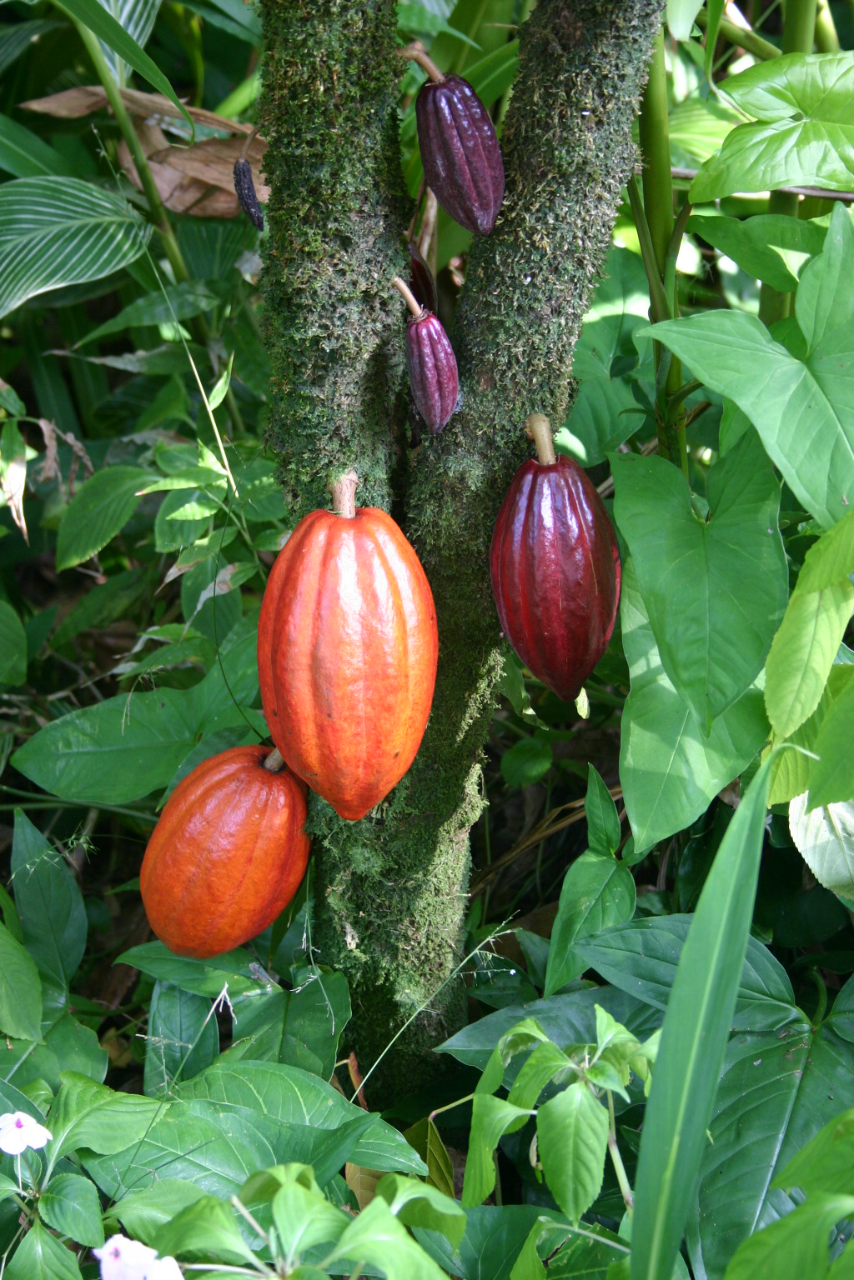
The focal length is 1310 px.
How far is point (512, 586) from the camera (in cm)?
76.3
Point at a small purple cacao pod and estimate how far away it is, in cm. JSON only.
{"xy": [556, 573], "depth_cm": 75.4}
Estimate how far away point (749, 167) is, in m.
0.783
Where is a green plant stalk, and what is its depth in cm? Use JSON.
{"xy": [660, 234], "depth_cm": 90.1}
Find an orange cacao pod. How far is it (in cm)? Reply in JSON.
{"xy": [347, 654], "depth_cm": 72.9}
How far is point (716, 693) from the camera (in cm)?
73.8
